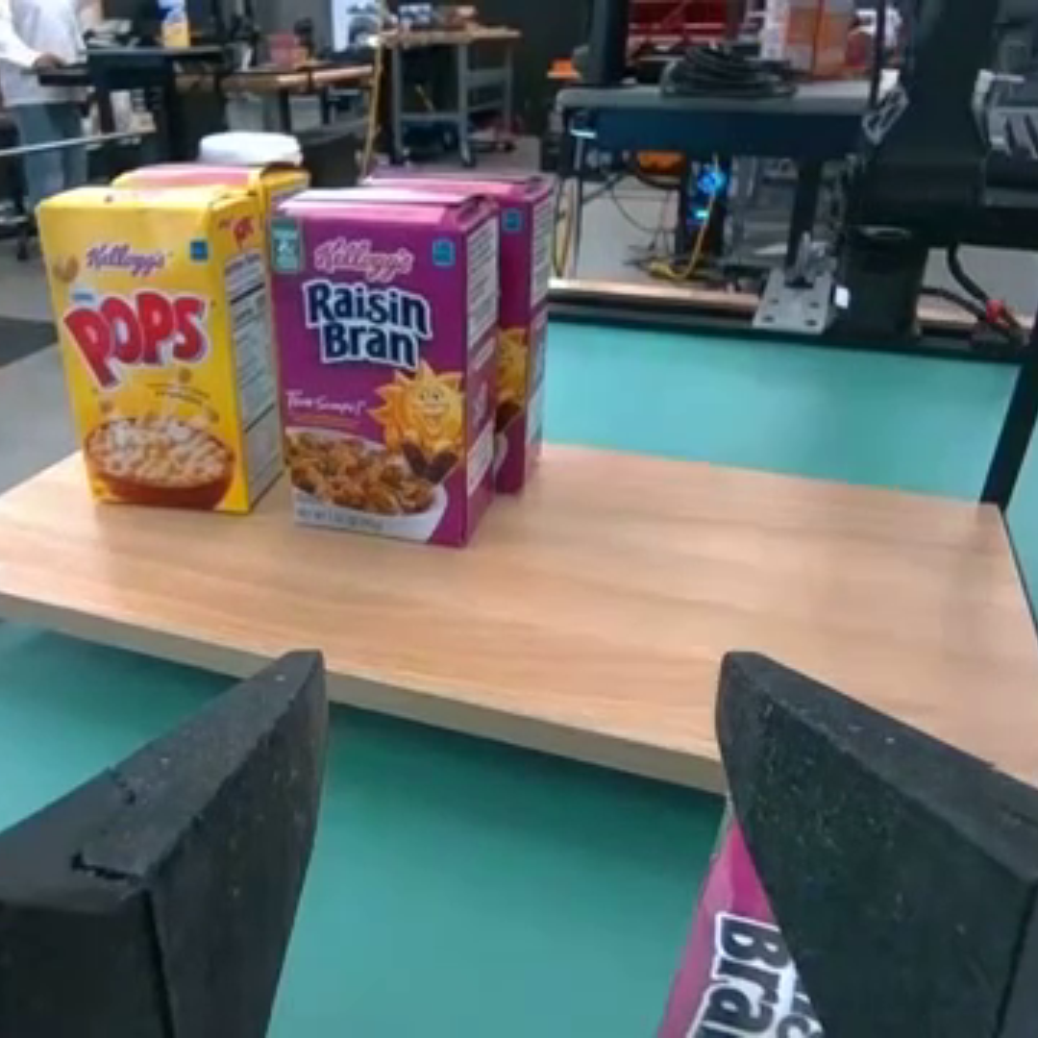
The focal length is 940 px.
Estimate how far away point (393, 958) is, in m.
0.251
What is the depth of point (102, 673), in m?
0.364
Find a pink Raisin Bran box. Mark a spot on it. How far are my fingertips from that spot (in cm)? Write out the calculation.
Where the fingertips would meet: at (527, 691), depth ~ 11.0 cm
Pink Raisin Bran box: at (384, 255), depth ~ 31.0 cm
Ahead = object depth - fingertip depth = 31.0 - 11.0 = 20.0 cm
Right of the fingertips ~ -2.9 cm
Down from the fingertips ~ -11.0 cm
Straight-line distance = sqrt(ahead**2 + right**2 + down**2) = sqrt(20.0**2 + (-2.9)**2 + (-11.0)**2) = 23.0 cm
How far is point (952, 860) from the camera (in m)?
0.064
